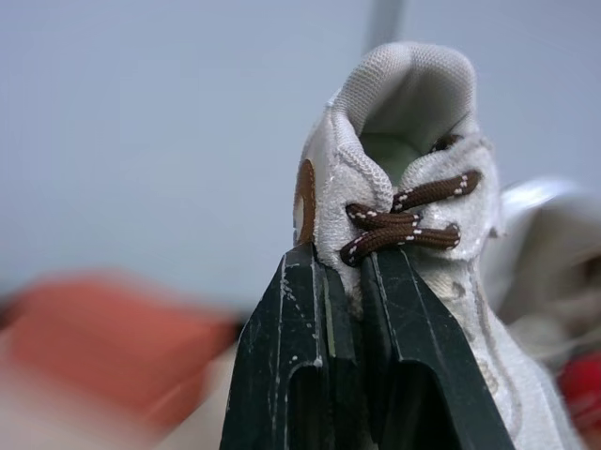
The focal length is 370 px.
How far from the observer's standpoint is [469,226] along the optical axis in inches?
3.29

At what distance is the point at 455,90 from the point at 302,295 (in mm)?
68

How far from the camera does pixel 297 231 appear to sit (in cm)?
10.0

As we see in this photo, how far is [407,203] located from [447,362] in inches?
1.42

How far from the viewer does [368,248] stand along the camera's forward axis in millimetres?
77

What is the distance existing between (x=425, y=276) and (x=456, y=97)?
4.9 cm

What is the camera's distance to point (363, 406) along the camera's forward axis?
0.065 meters

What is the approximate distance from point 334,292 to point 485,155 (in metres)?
0.055

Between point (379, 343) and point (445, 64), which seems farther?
point (445, 64)

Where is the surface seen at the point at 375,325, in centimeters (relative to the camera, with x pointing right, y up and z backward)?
(1.2, -1.9, -6.5)

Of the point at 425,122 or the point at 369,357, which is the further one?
the point at 425,122

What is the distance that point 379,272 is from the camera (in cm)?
7.3

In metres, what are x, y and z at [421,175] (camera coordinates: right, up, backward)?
(0.027, 0.010, -0.087)

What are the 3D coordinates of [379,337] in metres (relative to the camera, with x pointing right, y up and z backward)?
(0.013, -0.020, -0.063)

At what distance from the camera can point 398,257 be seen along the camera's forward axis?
0.077 meters

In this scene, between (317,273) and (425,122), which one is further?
(425,122)

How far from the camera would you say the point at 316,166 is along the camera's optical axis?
9.4 cm

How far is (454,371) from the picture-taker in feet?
0.186

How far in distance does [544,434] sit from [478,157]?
66mm

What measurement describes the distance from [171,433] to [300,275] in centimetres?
36.8

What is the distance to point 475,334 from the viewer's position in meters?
0.081
